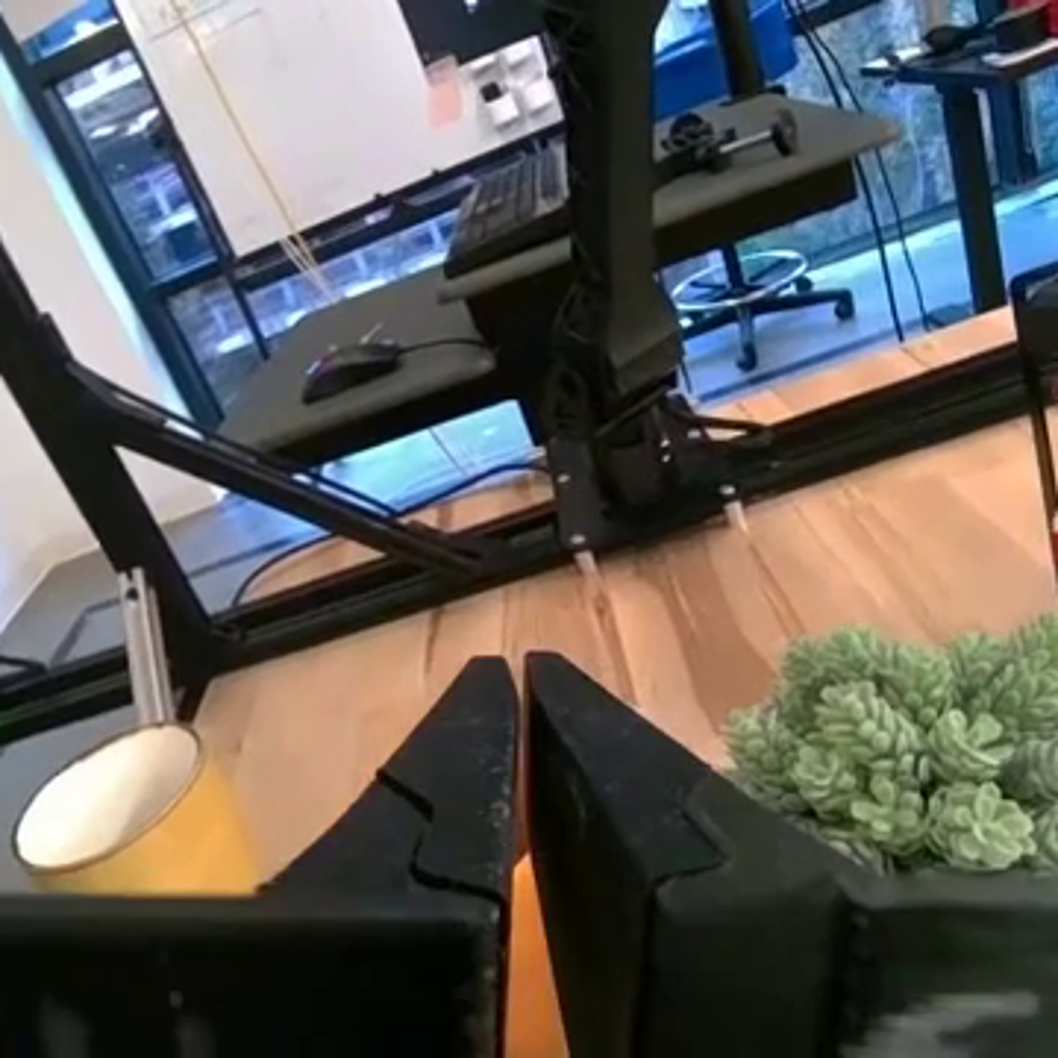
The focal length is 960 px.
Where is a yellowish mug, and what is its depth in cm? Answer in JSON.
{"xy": [101, 803], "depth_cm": 44.4}
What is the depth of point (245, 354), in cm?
355.2
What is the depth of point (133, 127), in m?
3.220
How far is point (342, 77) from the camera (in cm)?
298.3
